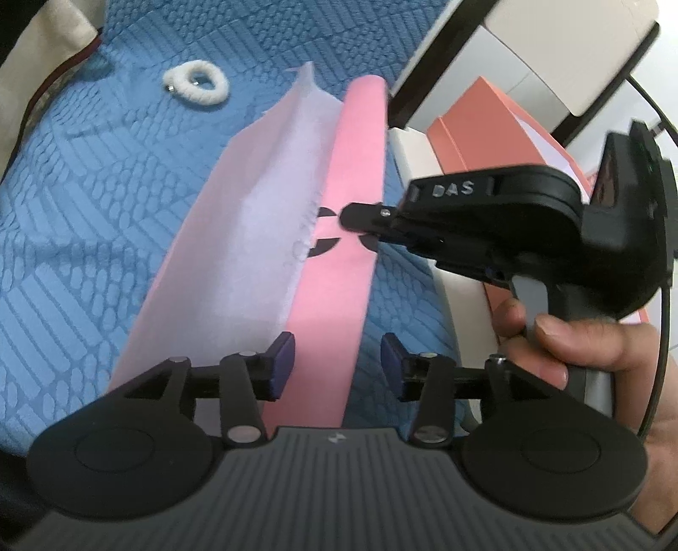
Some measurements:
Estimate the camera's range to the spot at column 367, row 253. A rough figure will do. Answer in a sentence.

The depth of the spot at column 367, row 253 is 7 in.

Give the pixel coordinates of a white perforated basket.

The camera can't see the white perforated basket from here.

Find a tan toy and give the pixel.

I don't see the tan toy anywhere in the frame.

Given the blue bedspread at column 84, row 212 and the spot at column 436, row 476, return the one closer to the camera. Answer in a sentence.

In the depth comparison of the blue bedspread at column 84, row 212 and the spot at column 436, row 476, the closer one is the spot at column 436, row 476.

